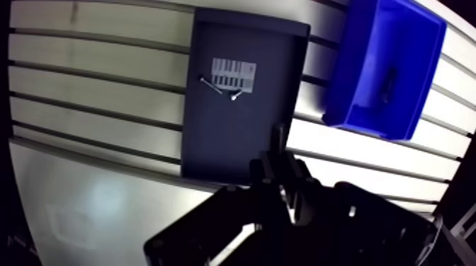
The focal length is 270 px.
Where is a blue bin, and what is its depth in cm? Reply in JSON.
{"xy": [394, 30], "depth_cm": 29.0}
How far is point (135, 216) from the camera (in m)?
0.40
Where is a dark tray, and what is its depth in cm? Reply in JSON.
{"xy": [236, 37], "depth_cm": 29.6}
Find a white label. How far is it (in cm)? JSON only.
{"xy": [231, 72], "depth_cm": 31.3}
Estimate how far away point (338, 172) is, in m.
0.38
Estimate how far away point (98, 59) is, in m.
0.31
